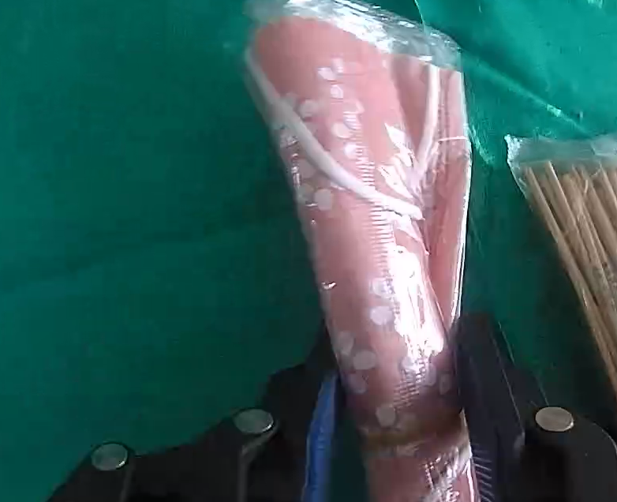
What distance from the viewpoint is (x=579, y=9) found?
0.16 meters

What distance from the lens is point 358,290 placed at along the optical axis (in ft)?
0.34

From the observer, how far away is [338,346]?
0.10 metres

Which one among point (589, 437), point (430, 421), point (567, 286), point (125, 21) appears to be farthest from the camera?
point (125, 21)

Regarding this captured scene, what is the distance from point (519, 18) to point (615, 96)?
48 mm

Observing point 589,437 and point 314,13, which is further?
point 314,13

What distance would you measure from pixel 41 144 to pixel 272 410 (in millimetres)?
122

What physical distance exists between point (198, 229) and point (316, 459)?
0.08m

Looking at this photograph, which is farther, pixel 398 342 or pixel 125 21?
pixel 125 21

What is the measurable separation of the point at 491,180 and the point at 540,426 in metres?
0.09

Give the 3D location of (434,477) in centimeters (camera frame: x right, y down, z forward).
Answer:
(2.6, 5.1, 9.8)

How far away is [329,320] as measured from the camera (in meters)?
0.11

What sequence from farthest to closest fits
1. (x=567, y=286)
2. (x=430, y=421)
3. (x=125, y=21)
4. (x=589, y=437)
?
(x=125, y=21)
(x=567, y=286)
(x=430, y=421)
(x=589, y=437)

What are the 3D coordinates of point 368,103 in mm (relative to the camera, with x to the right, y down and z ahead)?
(14, -35, 112)

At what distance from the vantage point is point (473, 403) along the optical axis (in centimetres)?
9.0

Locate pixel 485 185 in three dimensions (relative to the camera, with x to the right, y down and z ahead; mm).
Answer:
(55, -20, 143)

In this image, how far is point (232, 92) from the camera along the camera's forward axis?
0.492 ft

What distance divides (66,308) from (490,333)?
12.1 cm

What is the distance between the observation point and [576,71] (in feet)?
0.50

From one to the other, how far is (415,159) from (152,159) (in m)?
0.08

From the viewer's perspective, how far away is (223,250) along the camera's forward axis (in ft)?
0.46

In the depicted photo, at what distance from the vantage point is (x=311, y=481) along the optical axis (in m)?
0.07
